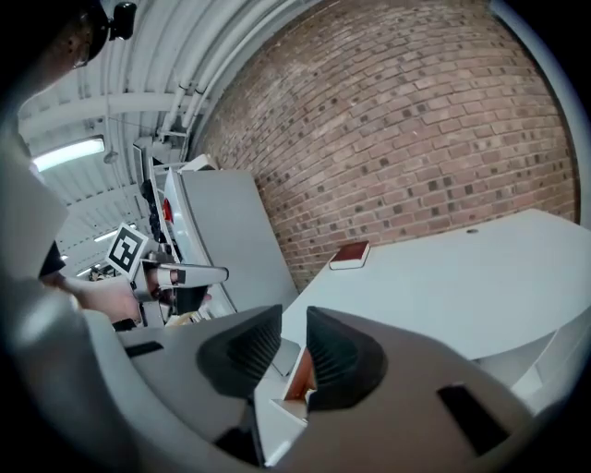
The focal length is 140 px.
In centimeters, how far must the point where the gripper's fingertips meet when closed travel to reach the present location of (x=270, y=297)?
86.7

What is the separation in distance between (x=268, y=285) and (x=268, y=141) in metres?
1.001

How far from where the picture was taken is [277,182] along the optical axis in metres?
0.936

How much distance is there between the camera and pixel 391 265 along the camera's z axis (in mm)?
489

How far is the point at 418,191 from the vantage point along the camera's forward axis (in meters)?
0.512

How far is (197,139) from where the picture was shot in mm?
1415

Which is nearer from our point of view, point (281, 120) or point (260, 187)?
point (281, 120)

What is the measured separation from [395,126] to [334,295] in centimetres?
79.4

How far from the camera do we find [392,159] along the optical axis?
0.530 metres

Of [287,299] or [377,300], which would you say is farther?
[287,299]

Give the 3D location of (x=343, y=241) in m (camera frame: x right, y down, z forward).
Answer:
(0.278, 0.026, 0.809)

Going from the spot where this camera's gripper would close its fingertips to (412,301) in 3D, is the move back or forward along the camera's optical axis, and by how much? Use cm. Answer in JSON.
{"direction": "forward", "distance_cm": 18.5}

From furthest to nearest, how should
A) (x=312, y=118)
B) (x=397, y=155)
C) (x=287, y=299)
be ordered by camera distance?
1. (x=287, y=299)
2. (x=312, y=118)
3. (x=397, y=155)

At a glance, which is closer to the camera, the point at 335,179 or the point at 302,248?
the point at 335,179

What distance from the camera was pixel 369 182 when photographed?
2.057ft

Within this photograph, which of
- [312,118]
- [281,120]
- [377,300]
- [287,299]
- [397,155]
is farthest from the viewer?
[287,299]

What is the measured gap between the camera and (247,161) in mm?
1031

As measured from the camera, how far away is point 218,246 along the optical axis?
68.5 cm

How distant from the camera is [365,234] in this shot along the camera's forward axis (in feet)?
2.375

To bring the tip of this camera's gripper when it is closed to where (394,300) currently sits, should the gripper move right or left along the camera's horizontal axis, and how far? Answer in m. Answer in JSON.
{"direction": "right", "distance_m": 0.282}

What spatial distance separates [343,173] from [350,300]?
614 millimetres

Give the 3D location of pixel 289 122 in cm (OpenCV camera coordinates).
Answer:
(-5.1, -72.5, 73.2)

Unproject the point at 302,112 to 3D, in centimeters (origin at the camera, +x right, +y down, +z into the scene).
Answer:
(2.9, -74.6, 66.6)

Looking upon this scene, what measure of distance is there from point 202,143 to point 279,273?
182.7 cm

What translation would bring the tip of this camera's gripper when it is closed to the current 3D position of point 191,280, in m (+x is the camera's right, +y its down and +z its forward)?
(-0.151, 0.012, 0.067)

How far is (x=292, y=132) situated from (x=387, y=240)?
2.782 ft

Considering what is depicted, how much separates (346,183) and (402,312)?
0.633 meters
